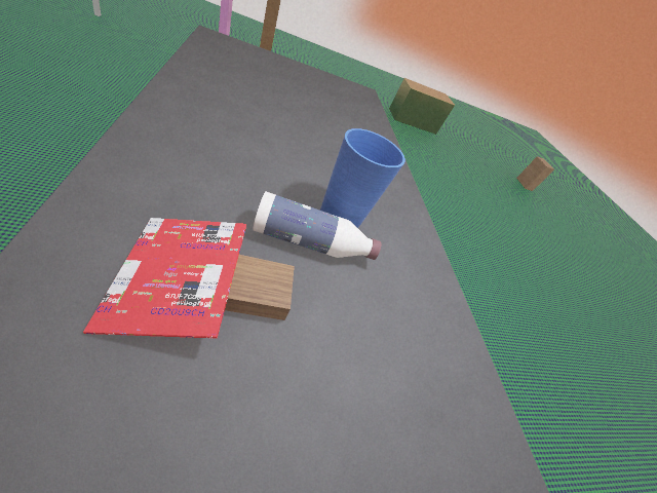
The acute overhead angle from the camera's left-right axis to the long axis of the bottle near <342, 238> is 6 deg.
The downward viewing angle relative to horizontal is 43 deg.
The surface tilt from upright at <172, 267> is 76 deg.
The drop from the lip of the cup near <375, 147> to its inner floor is 0.138 m.
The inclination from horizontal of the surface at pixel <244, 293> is 0 deg.
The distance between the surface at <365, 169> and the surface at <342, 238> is 0.098 m.
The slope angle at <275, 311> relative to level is 89 deg.
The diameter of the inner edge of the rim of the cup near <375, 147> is 0.087 m.
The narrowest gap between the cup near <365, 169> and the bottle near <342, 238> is 0.013 m.
